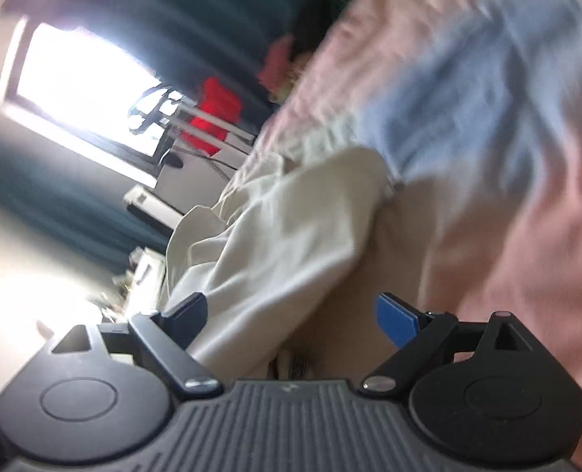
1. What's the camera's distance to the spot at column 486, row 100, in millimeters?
roughly 186 mm
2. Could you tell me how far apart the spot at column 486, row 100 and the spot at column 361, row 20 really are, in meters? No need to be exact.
roughly 0.34 m
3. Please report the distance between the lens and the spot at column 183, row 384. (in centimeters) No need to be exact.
roughly 6 cm
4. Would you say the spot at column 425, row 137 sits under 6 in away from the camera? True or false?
false
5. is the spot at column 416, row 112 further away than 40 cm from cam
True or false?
false
